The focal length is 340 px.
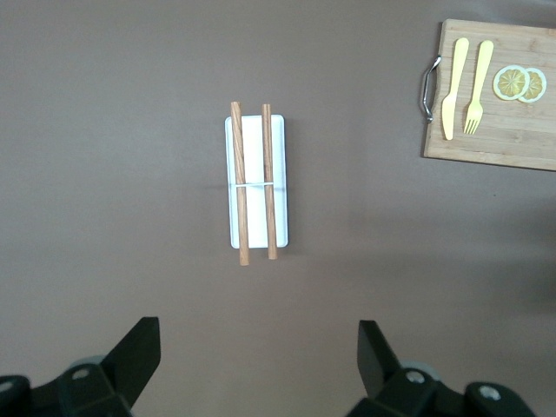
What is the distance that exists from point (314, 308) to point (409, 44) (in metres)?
0.517

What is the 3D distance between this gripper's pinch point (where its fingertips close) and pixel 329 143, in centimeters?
50.0

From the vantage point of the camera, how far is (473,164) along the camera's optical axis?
2.036 feet

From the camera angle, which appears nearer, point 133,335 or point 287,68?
point 133,335

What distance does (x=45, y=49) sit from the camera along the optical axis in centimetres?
59.9

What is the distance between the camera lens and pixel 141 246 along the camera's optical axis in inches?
25.05

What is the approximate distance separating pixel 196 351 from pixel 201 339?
1.06 inches

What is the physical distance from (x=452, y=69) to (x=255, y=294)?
21.41 inches

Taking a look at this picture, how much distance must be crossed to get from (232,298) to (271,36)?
19.17 inches

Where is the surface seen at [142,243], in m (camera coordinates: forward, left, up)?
(0.636, 0.263, -0.060)

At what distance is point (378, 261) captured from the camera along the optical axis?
25.18 inches

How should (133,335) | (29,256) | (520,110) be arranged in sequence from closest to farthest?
(133,335), (520,110), (29,256)

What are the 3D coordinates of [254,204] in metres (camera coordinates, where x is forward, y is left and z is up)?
(0.577, 0.046, 0.013)

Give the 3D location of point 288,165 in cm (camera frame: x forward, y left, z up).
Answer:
(62.1, -1.5, 8.6)

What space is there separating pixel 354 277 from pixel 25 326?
2.121ft

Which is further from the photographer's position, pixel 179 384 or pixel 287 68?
pixel 179 384

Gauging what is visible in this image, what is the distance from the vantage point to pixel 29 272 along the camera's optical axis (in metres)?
0.640

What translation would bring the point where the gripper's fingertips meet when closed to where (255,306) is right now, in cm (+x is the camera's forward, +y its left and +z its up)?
(48.4, 3.8, -11.9)

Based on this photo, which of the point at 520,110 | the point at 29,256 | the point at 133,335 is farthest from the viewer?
the point at 29,256

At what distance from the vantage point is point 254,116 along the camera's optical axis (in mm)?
602

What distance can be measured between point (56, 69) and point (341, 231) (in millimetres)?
598

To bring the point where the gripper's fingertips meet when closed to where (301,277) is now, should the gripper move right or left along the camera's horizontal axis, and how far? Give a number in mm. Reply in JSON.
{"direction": "right", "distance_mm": 51}

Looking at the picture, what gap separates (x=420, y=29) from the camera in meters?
0.596

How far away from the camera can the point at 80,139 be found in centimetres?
61.5

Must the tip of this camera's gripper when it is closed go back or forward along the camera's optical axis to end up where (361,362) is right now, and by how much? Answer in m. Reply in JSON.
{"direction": "back", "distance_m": 0.021}

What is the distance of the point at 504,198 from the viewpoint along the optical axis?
62.7cm
